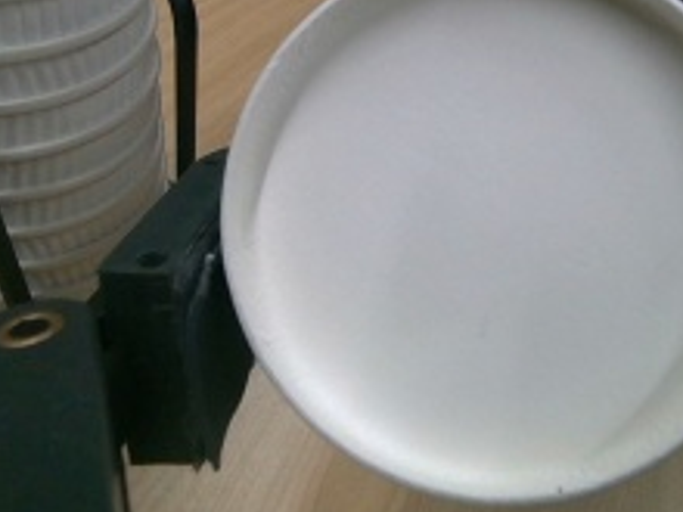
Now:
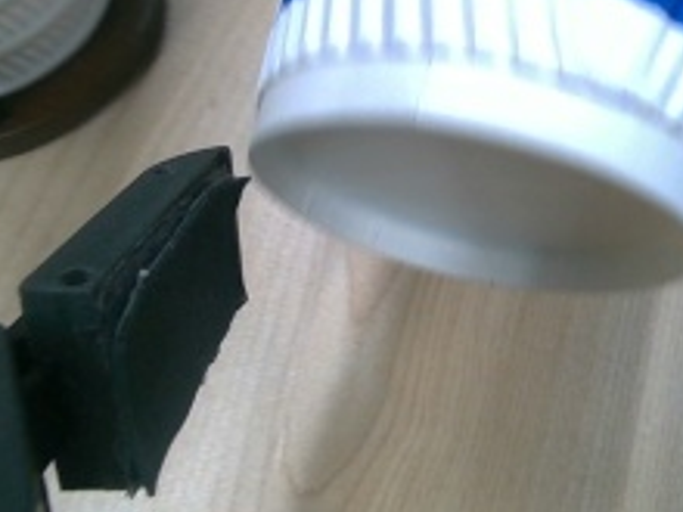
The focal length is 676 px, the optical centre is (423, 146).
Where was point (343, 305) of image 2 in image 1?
out of view
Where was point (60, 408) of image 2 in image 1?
on the gripper
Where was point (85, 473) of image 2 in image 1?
on the gripper
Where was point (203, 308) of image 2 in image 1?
on the gripper
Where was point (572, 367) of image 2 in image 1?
out of view
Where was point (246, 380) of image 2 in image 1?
out of view
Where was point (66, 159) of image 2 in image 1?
hidden
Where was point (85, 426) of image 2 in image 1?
on the gripper
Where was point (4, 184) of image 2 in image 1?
hidden
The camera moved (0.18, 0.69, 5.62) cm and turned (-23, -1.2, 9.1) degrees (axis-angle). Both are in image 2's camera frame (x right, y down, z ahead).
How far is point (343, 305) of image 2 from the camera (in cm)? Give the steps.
Same point in image 1: out of view, so can't triangulate
Depth ~ 17.7 cm
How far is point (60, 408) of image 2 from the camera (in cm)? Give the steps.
Same point in image 1: it moves with the camera, so can't triangulate
Depth ~ 6.5 cm
